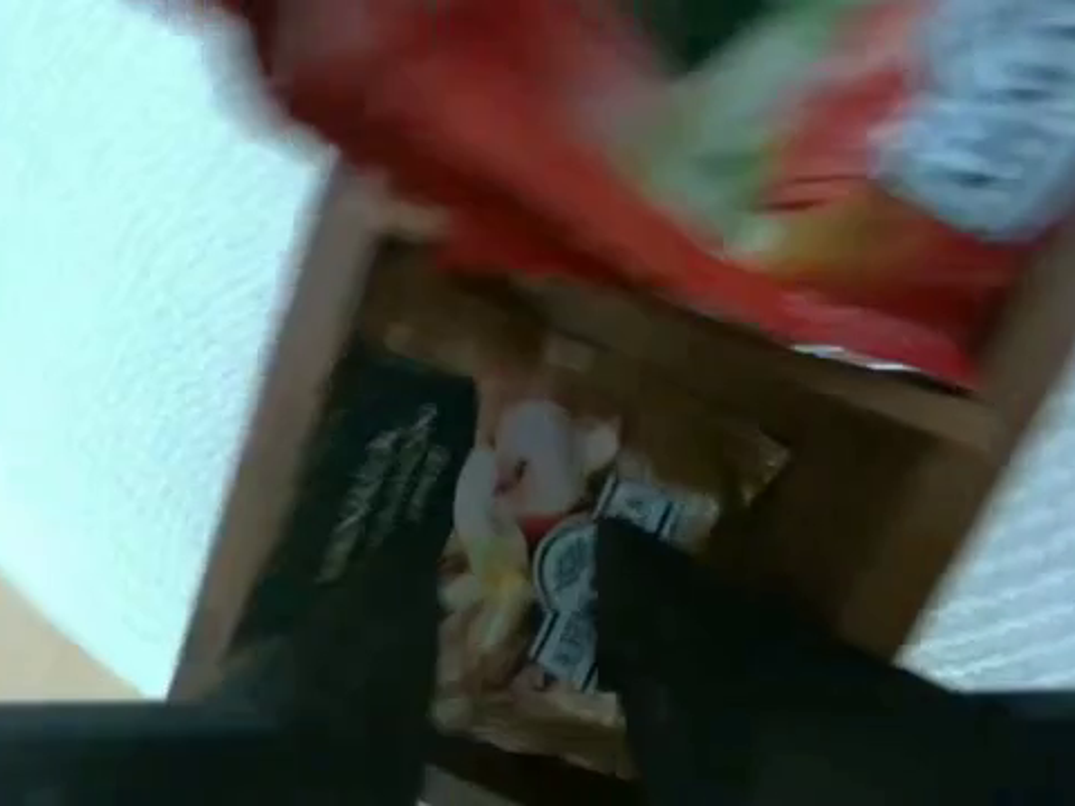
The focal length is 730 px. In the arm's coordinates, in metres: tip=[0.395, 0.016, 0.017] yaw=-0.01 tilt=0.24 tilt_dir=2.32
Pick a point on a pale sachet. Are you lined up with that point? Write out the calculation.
Pale sachet: at (538, 549)
Going straight down, the gripper lands at: (510, 537)
Error right in the picture ≈ 0.005 m
Error up in the picture ≈ 0.003 m
Picture right, in the arm's axes = (cos(yaw), sin(yaw)) = (cos(-0.01), sin(-0.01)) = (1.000, -0.010)
Picture up, in the arm's axes = (-sin(yaw), cos(yaw)) = (0.010, 1.000)
Move = error right × picture right + error up × picture up = 0.005 × (1.000, -0.010) + 0.003 × (0.010, 1.000) = (0.005, 0.003) m
Target = tip + move = (0.395, 0.016) + (0.005, 0.003) = (0.400, 0.019) m
Distance to move = √(0.005² + 0.003²) = 0.006 m
Lined up (within 0.02 m)? 0.006 < 0.02, so yes
